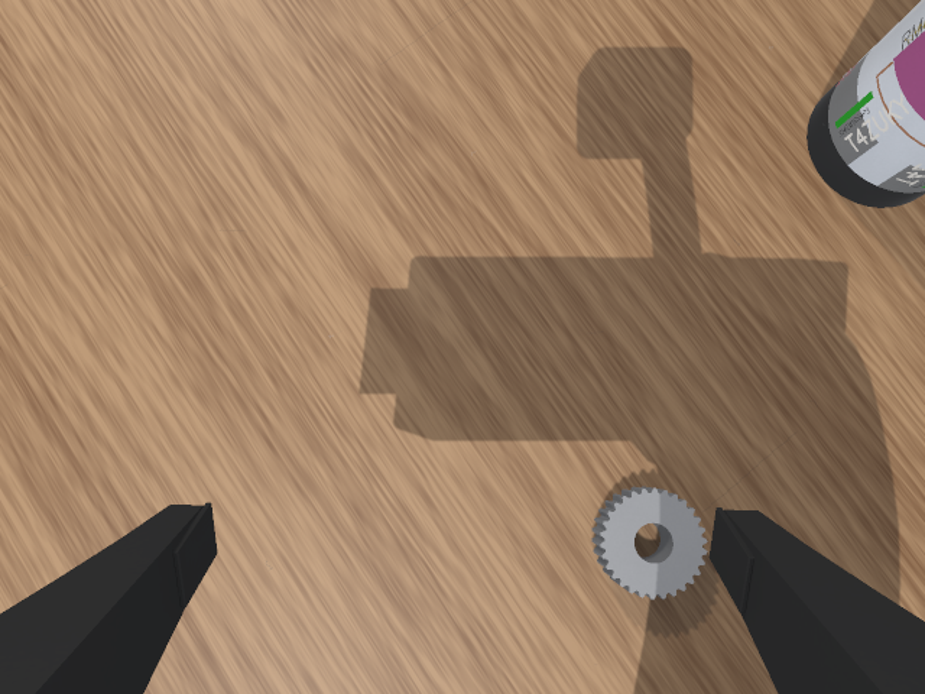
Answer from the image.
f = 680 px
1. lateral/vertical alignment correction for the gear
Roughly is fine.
The move is 67mm to the right and 67mm down.
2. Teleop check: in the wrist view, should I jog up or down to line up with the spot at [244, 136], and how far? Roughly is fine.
62mm up in the tool frame.
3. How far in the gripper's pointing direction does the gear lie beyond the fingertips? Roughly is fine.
About 89mm along the axis.
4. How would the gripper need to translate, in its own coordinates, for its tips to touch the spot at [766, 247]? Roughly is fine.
Move the gripper 112mm to the right, 23mm up and 150mm forward.
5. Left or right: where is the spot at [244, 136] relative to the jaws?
I'd say left.
